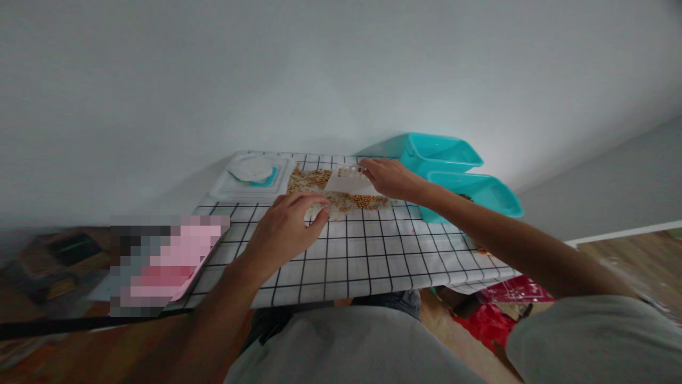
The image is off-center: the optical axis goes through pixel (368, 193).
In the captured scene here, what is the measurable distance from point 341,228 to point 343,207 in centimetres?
6.1

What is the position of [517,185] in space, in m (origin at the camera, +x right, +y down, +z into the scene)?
(0.691, -0.051, 0.785)

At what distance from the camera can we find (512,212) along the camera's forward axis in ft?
1.163

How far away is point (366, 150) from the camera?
517 mm

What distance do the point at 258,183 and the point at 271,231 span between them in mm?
249

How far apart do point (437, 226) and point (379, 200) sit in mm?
157

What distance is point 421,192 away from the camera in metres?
0.243

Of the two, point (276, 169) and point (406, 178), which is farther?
point (276, 169)

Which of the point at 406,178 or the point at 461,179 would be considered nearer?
the point at 406,178

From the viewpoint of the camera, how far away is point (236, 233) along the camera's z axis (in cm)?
31.1

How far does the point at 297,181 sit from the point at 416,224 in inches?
12.16

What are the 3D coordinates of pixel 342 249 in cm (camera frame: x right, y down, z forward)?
(-5.1, 14.4, 32.5)

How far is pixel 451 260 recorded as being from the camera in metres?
0.343

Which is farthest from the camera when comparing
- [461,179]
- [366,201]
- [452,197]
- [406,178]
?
[461,179]

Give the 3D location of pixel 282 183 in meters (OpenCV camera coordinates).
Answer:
(-0.204, -0.031, 0.395)

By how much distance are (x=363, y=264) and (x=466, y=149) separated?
460 mm

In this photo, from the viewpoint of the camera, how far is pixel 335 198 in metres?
0.384

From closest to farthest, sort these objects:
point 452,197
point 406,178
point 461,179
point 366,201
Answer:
point 452,197, point 406,178, point 366,201, point 461,179

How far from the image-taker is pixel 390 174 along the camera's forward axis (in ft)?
0.868

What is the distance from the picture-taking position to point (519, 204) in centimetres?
35.0

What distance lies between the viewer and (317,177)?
1.361ft

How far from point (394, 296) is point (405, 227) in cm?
26.7

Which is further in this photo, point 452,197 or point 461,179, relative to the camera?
point 461,179
